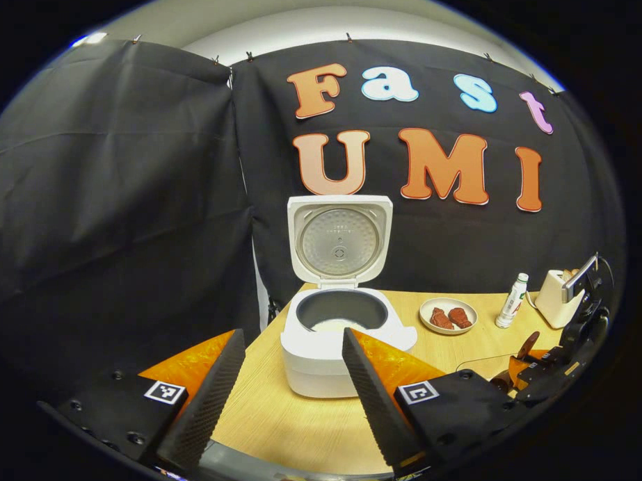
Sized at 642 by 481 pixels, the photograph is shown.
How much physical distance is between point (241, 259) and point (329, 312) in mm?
600

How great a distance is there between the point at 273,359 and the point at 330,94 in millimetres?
1098

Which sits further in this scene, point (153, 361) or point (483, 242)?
point (483, 242)

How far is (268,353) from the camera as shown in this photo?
0.501 meters

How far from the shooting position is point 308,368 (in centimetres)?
30.1

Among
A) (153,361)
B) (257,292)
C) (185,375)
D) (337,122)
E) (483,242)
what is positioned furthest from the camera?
(257,292)

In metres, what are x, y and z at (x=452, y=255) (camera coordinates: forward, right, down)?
(0.762, 0.517, 0.063)

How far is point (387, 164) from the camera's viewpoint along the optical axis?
776 millimetres

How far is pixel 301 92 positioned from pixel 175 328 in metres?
1.225

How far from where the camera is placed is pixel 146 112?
17.44 inches

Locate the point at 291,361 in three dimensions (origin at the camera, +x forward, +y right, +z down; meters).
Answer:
(0.308, -0.041, 0.222)

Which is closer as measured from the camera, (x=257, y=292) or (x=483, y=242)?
(x=483, y=242)

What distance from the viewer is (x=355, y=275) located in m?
0.564

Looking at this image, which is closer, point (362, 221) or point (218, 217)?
point (362, 221)

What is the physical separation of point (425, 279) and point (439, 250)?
0.144 meters

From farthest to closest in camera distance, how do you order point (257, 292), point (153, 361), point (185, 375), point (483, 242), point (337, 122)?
1. point (257, 292)
2. point (337, 122)
3. point (483, 242)
4. point (153, 361)
5. point (185, 375)

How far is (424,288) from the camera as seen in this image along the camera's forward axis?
32.96 inches

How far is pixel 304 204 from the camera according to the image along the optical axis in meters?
0.470

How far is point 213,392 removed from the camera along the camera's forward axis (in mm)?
71

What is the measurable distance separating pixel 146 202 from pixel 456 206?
1.045 m

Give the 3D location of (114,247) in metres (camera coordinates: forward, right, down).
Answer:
(0.416, -0.562, 0.019)

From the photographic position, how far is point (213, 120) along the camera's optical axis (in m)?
0.749

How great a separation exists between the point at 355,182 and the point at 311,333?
0.682m
